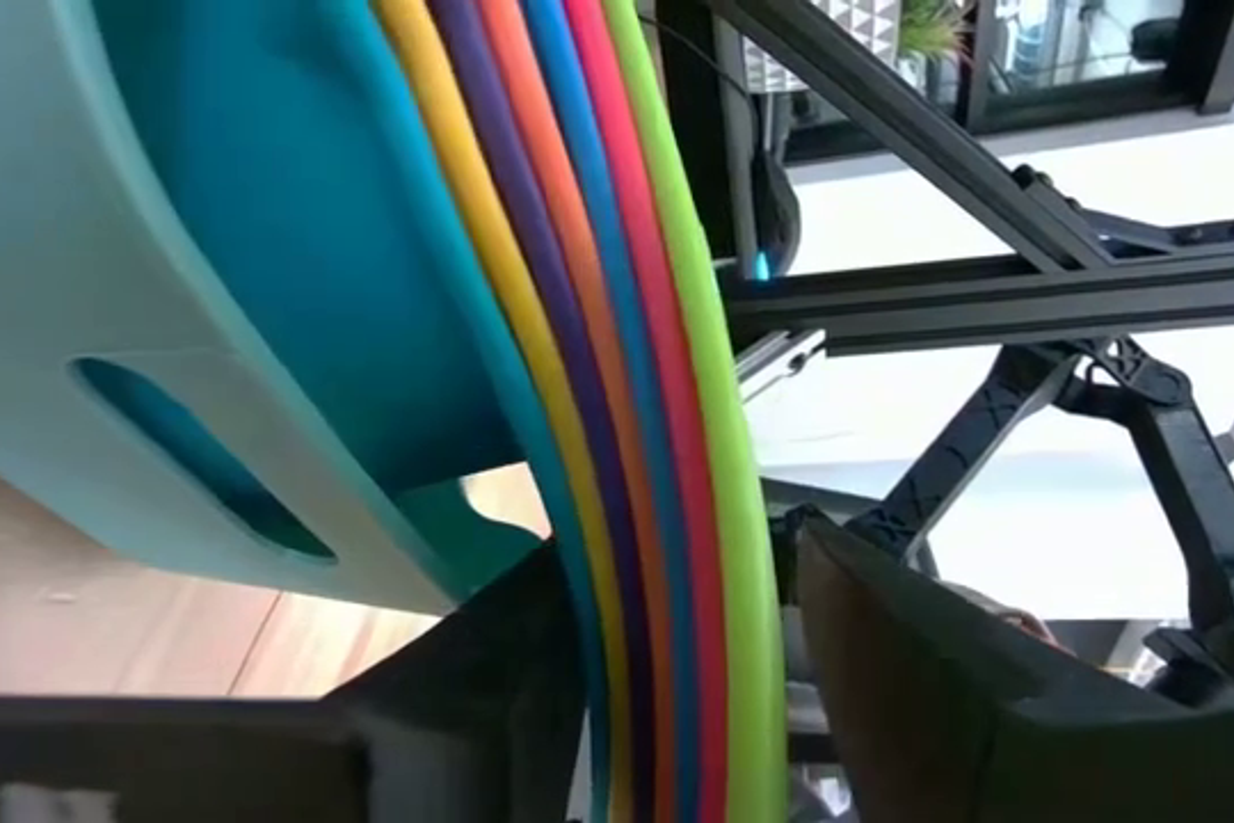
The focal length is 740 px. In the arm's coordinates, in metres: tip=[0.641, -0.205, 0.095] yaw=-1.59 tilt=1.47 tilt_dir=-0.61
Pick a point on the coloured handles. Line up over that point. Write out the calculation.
Coloured handles: pixel (643, 344)
Going straight down, the gripper lands at: (201, 586)
Gap right in the image: about -0.043 m (measured in the arm's xy plane; from this camera angle, the point appears right of the landing spot)
Gap up in the image: about 0.003 m
Image right, in the arm's axes = (cos(yaw), sin(yaw)) = (cos(-1.59), sin(-1.59)) = (-0.019, -1.000)
Image up, in the arm's axes = (-sin(yaw), cos(yaw)) = (1.000, -0.019)
Move = gap right * image right + gap up * image up = -0.043 * (-0.019, -1.000) + 0.003 * (1.000, -0.019) = (0.004, 0.043) m
Goal = tip + move = (0.641, -0.205) + (0.004, 0.043) = (0.645, -0.162) m
Distance to move = sqrt(0.004^2 + 0.043^2) = 0.043 m
Lined up before moving (within 0.02 m)? 0.043 >= 0.02, so no
